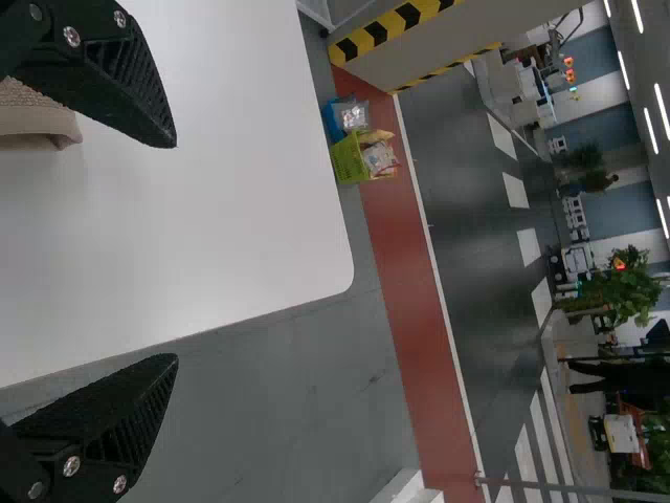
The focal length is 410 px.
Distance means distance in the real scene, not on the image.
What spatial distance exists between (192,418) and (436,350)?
197.7 cm

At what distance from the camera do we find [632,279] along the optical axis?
7.91 m

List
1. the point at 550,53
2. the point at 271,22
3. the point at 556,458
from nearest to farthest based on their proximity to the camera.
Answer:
the point at 271,22 < the point at 556,458 < the point at 550,53

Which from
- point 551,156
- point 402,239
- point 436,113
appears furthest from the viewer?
point 551,156

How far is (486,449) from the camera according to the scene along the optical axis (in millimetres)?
3274

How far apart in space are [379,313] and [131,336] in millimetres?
2070

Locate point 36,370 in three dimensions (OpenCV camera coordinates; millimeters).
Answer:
(-172, 69, 232)

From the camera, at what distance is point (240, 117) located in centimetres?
41.7

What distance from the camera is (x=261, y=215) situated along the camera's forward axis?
41.0 centimetres

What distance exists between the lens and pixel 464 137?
480.2cm

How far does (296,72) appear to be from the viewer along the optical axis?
51.8 centimetres

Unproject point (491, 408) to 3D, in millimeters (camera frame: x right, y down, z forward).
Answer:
(1322, 1390, 3574)

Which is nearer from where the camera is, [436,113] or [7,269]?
[7,269]

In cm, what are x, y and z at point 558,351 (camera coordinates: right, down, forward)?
(329.2, 154.6, 616.4)

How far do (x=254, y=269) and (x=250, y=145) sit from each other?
0.431 feet

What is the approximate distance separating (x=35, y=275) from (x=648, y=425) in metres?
11.80

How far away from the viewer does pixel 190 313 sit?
0.32 meters

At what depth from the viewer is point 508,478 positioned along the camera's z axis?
3573 millimetres

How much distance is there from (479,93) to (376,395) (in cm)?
544.6

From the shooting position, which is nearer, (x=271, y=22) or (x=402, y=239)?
(x=271, y=22)

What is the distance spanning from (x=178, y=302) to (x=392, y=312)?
2174 millimetres

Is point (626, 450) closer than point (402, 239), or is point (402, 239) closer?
point (402, 239)

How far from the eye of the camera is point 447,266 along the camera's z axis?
11.159ft
